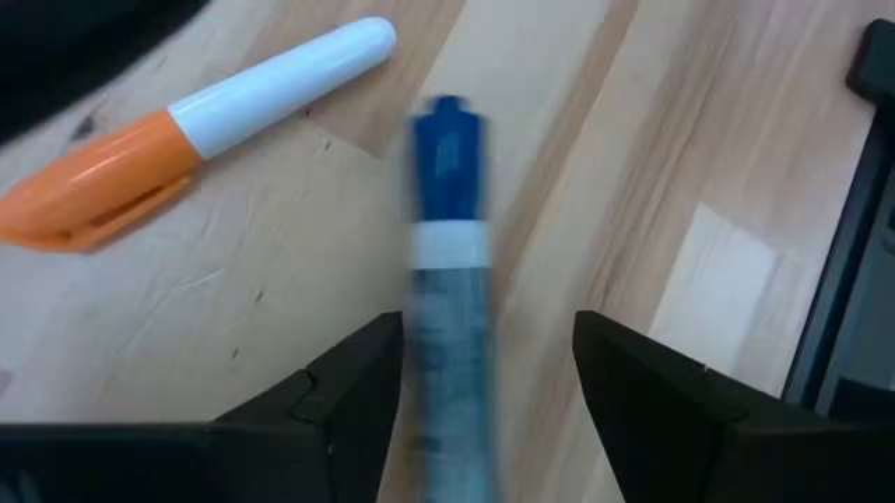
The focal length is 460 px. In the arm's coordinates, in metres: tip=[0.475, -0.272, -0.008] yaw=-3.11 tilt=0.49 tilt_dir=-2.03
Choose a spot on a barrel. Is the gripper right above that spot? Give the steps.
Barrel: at (453, 340)
Going straight down, the gripper lands at: (492, 334)
Offset right in the image: about -0.013 m
Offset up in the image: about 0.000 m
Image right, in the arm's axes = (cos(yaw), sin(yaw)) = (cos(-3.11), sin(-3.11)) = (-1.000, -0.032)
Image up, in the arm's axes = (-sin(yaw), cos(yaw)) = (0.032, -1.000)
Move = offset right * image right + offset up * image up = -0.013 * (-1.000, -0.032) + 0.000 * (0.032, -1.000) = (0.013, 0.000) m
New position = tip + move = (0.475, -0.272) + (0.013, 0.000) = (0.488, -0.272) m
Distance to move = sqrt(0.013^2 + 0.000^2) = 0.013 m
Lined up (within 0.02 m)? 0.013 < 0.02, so yes
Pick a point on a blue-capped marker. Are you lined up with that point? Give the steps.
Blue-capped marker: at (450, 238)
Going straight down, the gripper lands at: (492, 334)
Offset right in the image: about -0.014 m
Offset up in the image: about 0.021 m
Image right, in the arm's axes = (cos(yaw), sin(yaw)) = (cos(-3.11), sin(-3.11)) = (-1.000, -0.032)
Image up, in the arm's axes = (-sin(yaw), cos(yaw)) = (0.032, -1.000)
Move = offset right * image right + offset up * image up = -0.014 * (-1.000, -0.032) + 0.021 * (0.032, -1.000) = (0.015, -0.021) m
New position = tip + move = (0.475, -0.272) + (0.015, -0.021) = (0.490, -0.293) m
Distance to move = sqrt(0.015^2 + (-0.021)^2) = 0.026 m
Lined up (within 0.02 m)? 0.026 >= 0.02, so no
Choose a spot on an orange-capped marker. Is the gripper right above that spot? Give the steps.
Orange-capped marker: at (211, 127)
Going straight down, the gripper lands at: (492, 334)
Offset right in the image: about -0.061 m
Offset up in the image: about 0.042 m
Image right, in the arm's axes = (cos(yaw), sin(yaw)) = (cos(-3.11), sin(-3.11)) = (-1.000, -0.032)
Image up, in the arm's axes = (-sin(yaw), cos(yaw)) = (0.032, -1.000)
Move = offset right * image right + offset up * image up = -0.061 * (-1.000, -0.032) + 0.042 * (0.032, -1.000) = (0.062, -0.040) m
New position = tip + move = (0.475, -0.272) + (0.062, -0.040) = (0.537, -0.312) m
Distance to move = sqrt(0.062^2 + (-0.040)^2) = 0.074 m
Lined up (within 0.02 m)? 0.074 >= 0.02, so no
